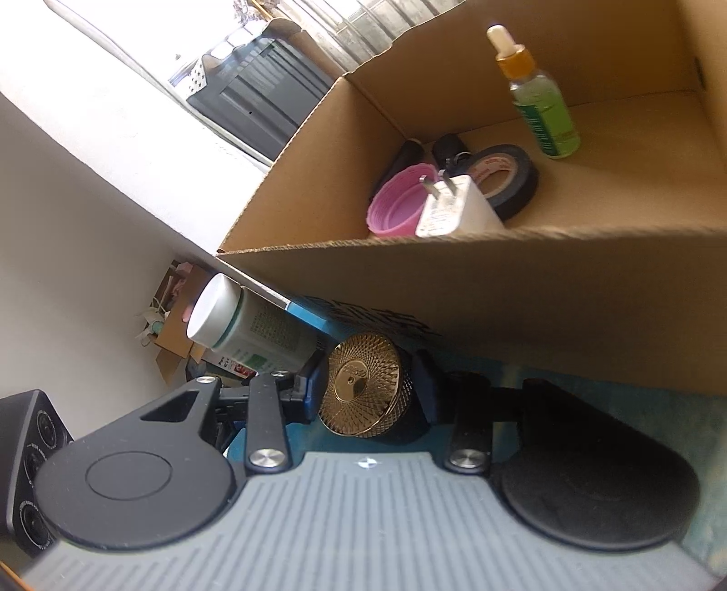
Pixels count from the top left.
Between the green dropper bottle at x=541, y=105 and the black tape roll at x=505, y=177, the one that comes first in depth is the green dropper bottle.
The z-distance from the camera to the pink cap at x=395, y=205 is 11.4 inches.
The white plug adapter at x=459, y=209 appears at a camera distance of 6.8 inches.
Straight-line distance, the green dropper bottle at x=541, y=105 to the black tape roll at x=505, y=177: 2.5 inches.
In the comparison between the box at x=500, y=296 and the jar at x=364, y=387, the closer to the camera is the box.
